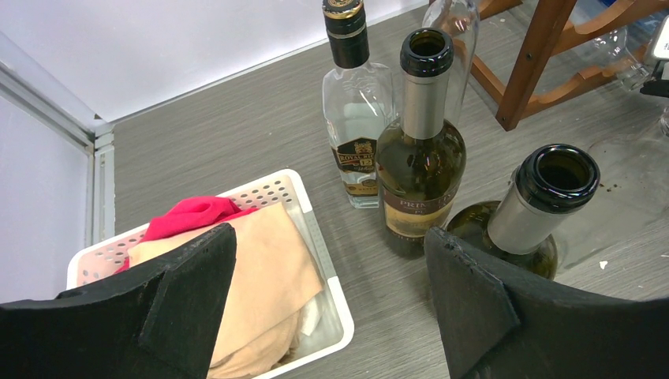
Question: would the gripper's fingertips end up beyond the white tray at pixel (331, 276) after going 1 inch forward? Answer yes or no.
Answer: No

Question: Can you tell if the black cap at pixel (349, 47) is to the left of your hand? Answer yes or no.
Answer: No

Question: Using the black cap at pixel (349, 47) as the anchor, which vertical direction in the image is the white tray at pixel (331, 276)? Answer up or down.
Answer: Down

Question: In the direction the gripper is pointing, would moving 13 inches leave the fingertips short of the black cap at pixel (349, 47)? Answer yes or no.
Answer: No

